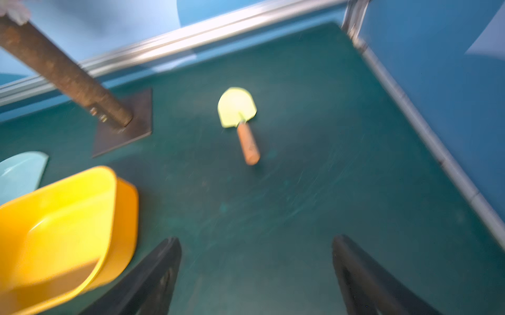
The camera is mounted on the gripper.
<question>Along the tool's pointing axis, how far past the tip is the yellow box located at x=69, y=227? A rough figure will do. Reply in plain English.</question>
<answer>Along where the gripper points, the separation between its tips and the yellow box located at x=69, y=227 is 17 centimetres.</answer>
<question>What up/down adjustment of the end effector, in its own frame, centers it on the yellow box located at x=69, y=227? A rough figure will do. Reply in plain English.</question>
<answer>The up/down move of the end effector in its own frame that lines it up with the yellow box located at x=69, y=227 is 17 centimetres down.</answer>
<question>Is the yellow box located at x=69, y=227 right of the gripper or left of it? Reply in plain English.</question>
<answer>Compared with the jaws, the yellow box located at x=69, y=227 is off to the left.</answer>
